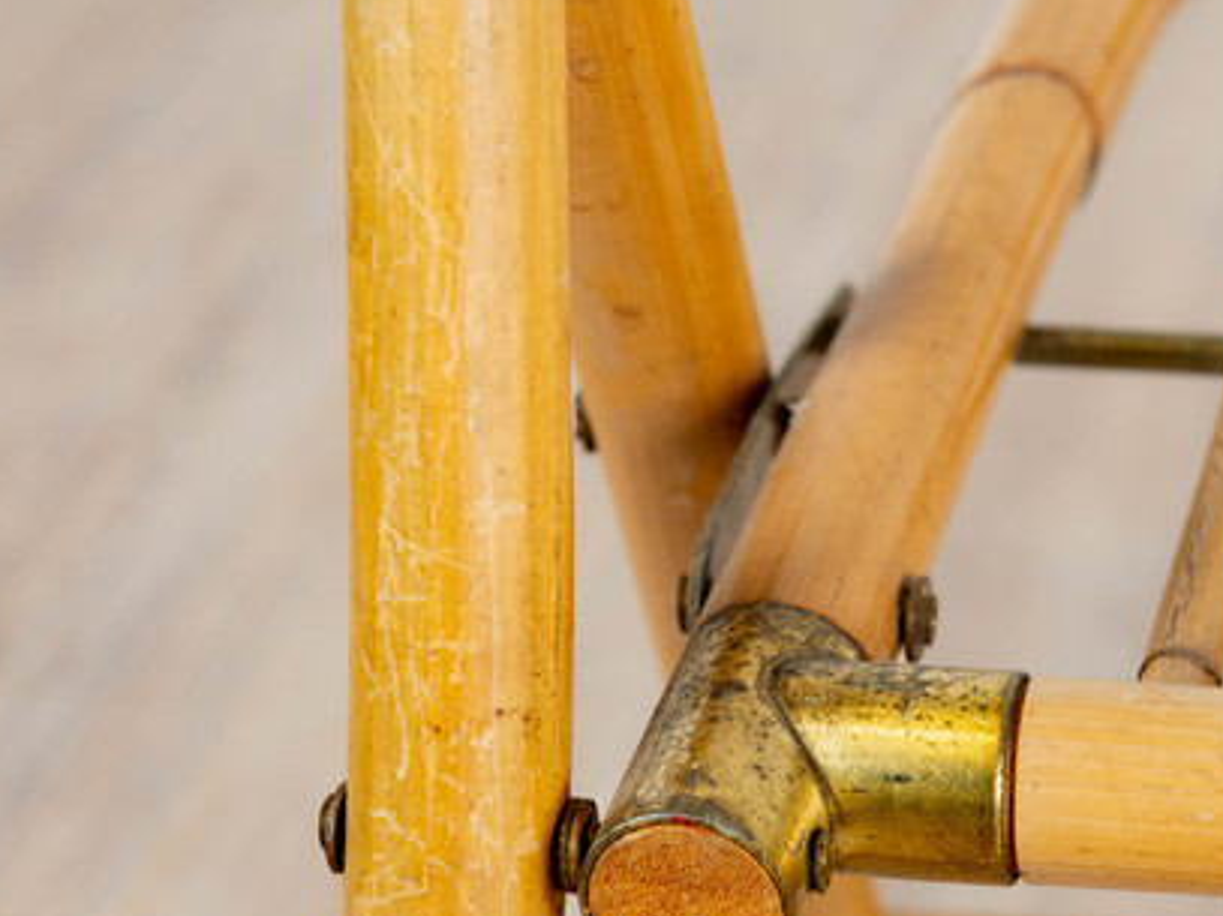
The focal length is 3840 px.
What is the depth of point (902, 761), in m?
0.495
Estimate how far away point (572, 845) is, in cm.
49.8
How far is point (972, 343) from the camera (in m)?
0.597
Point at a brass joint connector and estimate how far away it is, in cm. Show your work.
Location: (791, 797)
Edge pixels: (584, 911), (1014, 674)
Span in the image = √((1014 − 584)² + (911 − 674)²) = 491 px
Physical span ≈ 6.3 cm
Distance = focal length × physical span / span in the image = 3840 × 6.3 / 491 = 49.3 cm
